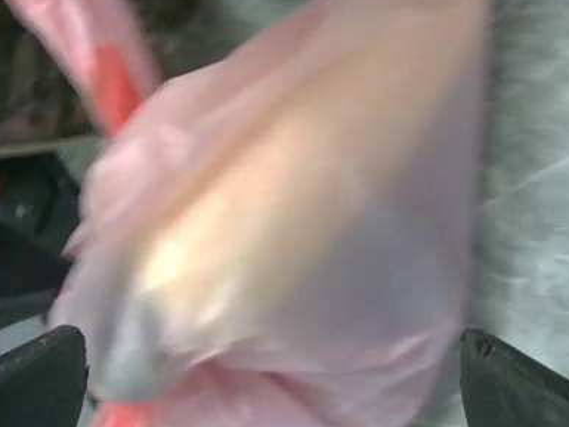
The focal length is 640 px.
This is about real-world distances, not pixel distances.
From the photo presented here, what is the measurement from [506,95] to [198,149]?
0.151 meters

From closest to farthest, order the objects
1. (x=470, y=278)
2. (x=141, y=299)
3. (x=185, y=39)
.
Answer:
(x=141, y=299), (x=470, y=278), (x=185, y=39)

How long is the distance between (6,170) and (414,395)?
43.0cm

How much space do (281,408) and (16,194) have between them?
0.390 m

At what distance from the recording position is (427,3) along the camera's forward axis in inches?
10.05

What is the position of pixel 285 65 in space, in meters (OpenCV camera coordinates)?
(0.001, -0.053, 0.239)

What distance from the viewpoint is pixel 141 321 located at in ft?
0.705

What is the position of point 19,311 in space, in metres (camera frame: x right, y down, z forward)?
(-0.122, 0.045, 0.295)

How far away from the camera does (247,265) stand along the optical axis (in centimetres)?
21.4

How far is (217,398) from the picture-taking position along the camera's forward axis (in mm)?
258

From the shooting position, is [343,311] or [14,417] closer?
[14,417]

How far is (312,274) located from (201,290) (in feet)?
0.129

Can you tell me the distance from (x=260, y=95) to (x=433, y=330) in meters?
0.122

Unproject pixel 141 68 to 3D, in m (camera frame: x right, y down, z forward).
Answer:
(-0.059, -0.059, 0.268)

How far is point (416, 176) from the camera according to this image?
0.246 metres

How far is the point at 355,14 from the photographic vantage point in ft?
0.824

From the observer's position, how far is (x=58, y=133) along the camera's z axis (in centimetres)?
44.1

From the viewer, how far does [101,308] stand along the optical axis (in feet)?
0.718

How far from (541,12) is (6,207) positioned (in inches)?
18.37

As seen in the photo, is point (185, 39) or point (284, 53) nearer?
point (284, 53)

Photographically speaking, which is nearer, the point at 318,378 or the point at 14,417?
the point at 14,417

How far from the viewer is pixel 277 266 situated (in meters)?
0.217

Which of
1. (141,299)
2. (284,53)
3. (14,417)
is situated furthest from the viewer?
(284,53)
